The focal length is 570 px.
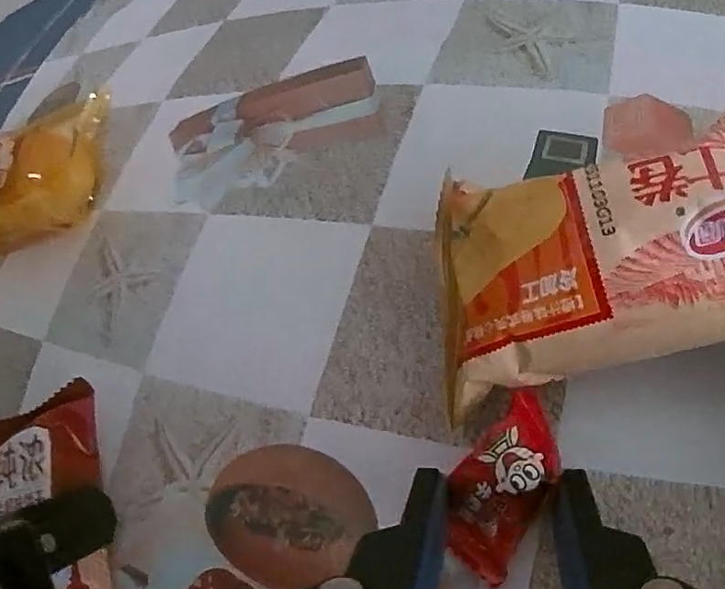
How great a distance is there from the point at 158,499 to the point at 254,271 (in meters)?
0.078

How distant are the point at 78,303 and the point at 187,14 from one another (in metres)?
0.190

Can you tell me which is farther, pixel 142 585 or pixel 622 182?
pixel 142 585

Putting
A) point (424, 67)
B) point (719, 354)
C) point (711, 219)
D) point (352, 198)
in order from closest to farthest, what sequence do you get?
point (711, 219) → point (719, 354) → point (352, 198) → point (424, 67)

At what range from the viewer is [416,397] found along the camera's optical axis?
14.5 centimetres

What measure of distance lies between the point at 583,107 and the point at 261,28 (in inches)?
6.63

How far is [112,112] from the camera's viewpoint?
271 mm

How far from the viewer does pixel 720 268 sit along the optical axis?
9.2 cm

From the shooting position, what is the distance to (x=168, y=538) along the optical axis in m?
0.151

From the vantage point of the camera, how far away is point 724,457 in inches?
4.35

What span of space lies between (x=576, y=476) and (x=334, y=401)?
7.1cm

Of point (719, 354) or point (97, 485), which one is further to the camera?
point (97, 485)

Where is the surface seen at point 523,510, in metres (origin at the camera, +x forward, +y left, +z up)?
(0.110, -0.033, -0.046)

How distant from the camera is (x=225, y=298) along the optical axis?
18.3cm

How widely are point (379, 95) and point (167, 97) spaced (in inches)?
4.60

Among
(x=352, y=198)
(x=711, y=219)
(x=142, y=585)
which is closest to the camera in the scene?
(x=711, y=219)

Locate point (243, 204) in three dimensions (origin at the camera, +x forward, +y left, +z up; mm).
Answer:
(200, 44, 32)

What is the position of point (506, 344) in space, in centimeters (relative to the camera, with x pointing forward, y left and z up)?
(11.4, -3.0, -1.0)

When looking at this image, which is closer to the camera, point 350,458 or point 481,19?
point 350,458

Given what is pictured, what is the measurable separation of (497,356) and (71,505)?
0.123 meters

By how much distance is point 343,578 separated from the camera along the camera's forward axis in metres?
0.079

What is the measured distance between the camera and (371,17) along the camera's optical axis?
0.233 metres

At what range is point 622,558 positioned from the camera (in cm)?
7.6
